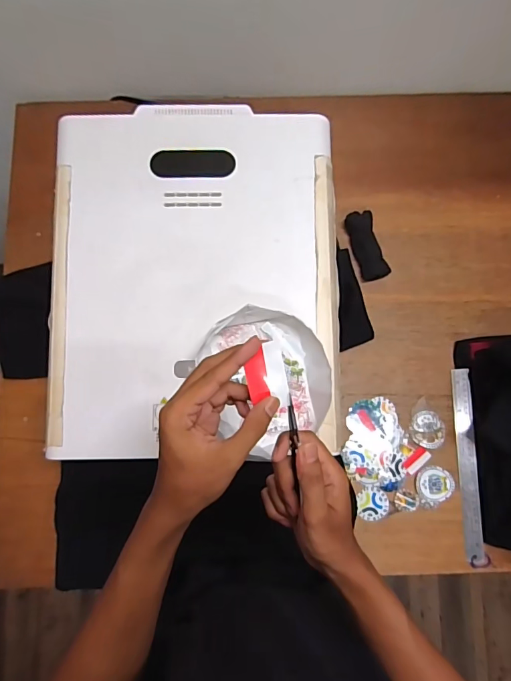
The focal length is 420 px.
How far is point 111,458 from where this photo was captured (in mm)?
545

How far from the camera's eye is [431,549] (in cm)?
67.9

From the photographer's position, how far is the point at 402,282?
2.661 ft

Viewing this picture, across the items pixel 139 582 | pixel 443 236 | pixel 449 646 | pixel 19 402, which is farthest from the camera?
pixel 449 646

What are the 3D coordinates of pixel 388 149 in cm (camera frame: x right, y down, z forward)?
(25.6, -36.0, 86.7)

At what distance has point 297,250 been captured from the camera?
619 mm

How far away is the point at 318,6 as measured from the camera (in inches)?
33.92

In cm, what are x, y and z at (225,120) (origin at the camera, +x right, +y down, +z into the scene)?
(-4.6, -32.1, 66.9)

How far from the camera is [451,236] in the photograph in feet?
2.691

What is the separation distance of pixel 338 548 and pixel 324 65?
2.996 feet

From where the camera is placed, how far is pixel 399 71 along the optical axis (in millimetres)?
895

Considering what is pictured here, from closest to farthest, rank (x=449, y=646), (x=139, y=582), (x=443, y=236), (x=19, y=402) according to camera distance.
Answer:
(x=139, y=582), (x=19, y=402), (x=443, y=236), (x=449, y=646)

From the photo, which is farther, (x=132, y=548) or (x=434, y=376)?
(x=434, y=376)

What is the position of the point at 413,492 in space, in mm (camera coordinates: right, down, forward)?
(269, 262, 695)

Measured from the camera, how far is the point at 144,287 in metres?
0.600

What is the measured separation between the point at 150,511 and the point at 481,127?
3.084ft

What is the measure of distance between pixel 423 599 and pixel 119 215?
1.519 m

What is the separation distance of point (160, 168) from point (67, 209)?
147mm

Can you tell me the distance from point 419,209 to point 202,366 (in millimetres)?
650

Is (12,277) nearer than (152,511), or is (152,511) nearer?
(152,511)

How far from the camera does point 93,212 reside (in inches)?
24.48

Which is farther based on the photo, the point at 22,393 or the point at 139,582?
the point at 22,393

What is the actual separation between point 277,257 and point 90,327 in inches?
11.02
